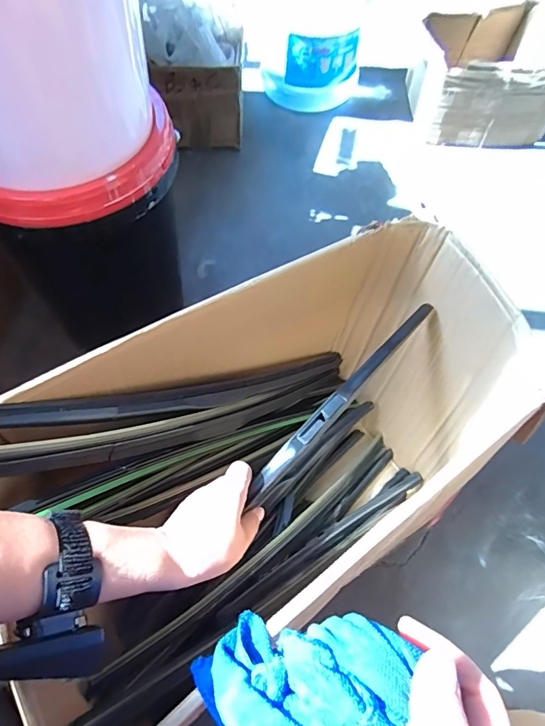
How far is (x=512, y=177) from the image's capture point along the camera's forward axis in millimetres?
1178

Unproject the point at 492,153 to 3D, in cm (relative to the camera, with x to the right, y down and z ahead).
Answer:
(52.7, -49.8, 121.2)

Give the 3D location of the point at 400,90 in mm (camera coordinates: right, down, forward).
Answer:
(341, -729, 1357)

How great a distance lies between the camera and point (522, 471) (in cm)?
76.7

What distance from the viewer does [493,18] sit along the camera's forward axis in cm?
129.2

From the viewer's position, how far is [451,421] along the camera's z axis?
0.613m

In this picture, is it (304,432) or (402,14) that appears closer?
(304,432)

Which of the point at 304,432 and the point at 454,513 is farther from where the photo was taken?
the point at 454,513

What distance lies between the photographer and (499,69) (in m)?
1.114

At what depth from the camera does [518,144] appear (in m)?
1.225

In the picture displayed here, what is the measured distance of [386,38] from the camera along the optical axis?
128.3cm

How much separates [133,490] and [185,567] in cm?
15.1

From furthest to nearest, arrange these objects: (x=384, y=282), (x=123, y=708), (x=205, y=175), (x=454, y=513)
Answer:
(x=205, y=175) > (x=454, y=513) > (x=384, y=282) > (x=123, y=708)

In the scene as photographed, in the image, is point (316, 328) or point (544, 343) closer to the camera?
point (316, 328)

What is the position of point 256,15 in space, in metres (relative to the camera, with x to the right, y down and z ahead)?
(-0.048, -0.862, 1.250)

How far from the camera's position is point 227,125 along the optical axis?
1118mm

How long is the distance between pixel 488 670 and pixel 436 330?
1.542 feet

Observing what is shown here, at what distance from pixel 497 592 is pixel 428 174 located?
0.941 metres

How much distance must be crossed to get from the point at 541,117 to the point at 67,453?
51.67 inches

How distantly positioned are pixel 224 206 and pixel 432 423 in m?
0.689

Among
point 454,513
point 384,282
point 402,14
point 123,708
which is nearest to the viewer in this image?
point 123,708

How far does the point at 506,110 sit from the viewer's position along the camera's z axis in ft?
3.835

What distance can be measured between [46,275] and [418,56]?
46.94 inches
